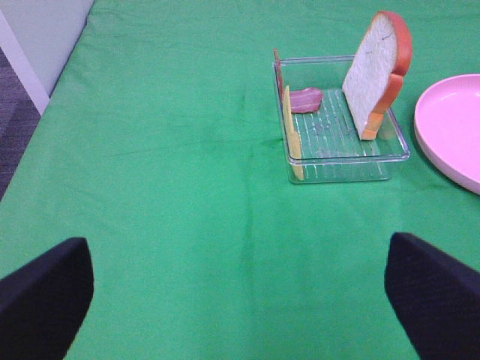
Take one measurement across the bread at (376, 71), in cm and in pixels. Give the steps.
Physical span: about 13.6 cm
Edges: (354, 124), (401, 17)
Apparent span = sqrt((401 - 354)^2 + (124 - 17)^2) = 117 px
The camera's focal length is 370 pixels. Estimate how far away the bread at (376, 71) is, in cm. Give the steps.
Depth = focal length * physical span / apparent span = 370 * 13.6 / 117 = 43.0 cm
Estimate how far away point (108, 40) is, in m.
0.65
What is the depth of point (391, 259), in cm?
11.8
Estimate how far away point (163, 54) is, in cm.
61.7
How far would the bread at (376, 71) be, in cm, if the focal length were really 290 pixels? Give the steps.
Depth = focal length * physical span / apparent span = 290 * 13.6 / 117 = 33.7 cm
